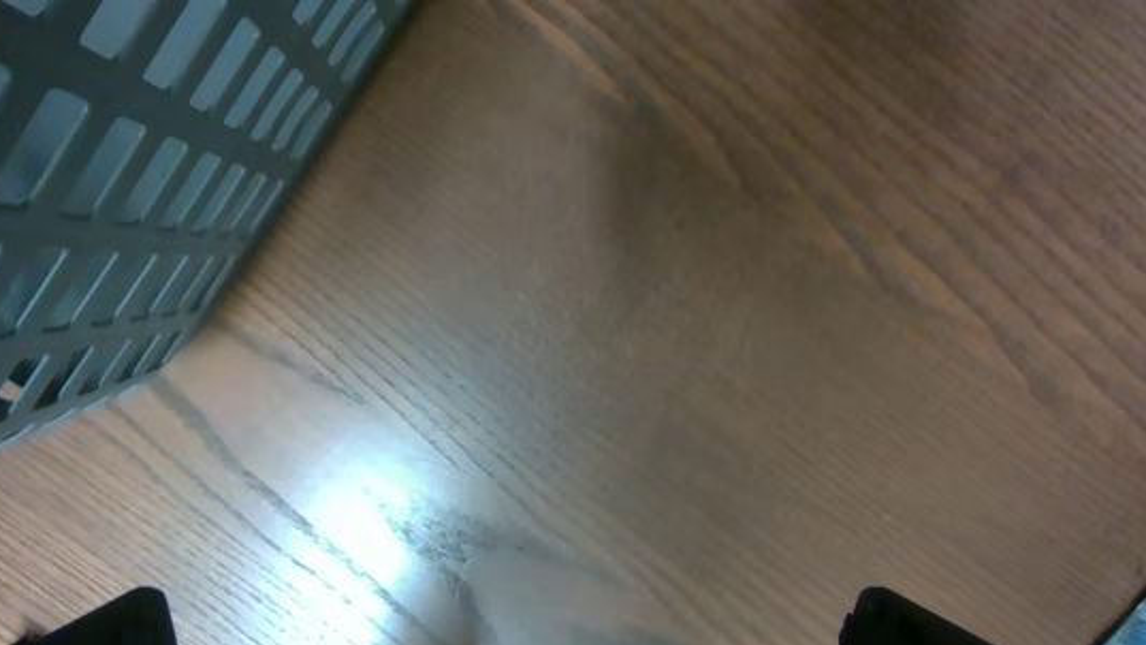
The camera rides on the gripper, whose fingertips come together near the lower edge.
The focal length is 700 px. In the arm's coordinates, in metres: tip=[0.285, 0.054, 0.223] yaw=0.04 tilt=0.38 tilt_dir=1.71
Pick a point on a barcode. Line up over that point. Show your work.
Barcode: pixel (1140, 641)
Where the gripper would land: (520, 417)
Offset right in the picture ≈ 0.275 m
Offset up in the picture ≈ -0.094 m
Picture right, in the arm's axes = (cos(yaw), sin(yaw)) = (cos(0.04), sin(0.04)) = (0.999, 0.040)
Picture up, in the arm's axes = (-sin(yaw), cos(yaw)) = (-0.040, 0.999)
Move = offset right * picture right + offset up * picture up = 0.275 * (0.999, 0.040) + (-0.094) * (-0.040, 0.999) = (0.278, -0.083) m
Target = tip + move = (0.285, 0.054) + (0.278, -0.083) = (0.563, -0.029) m
Length of the move = sqrt(0.278^2 + (-0.083)^2) = 0.290 m
Already lined up (within 0.02 m)? 0.290 >= 0.02, so no
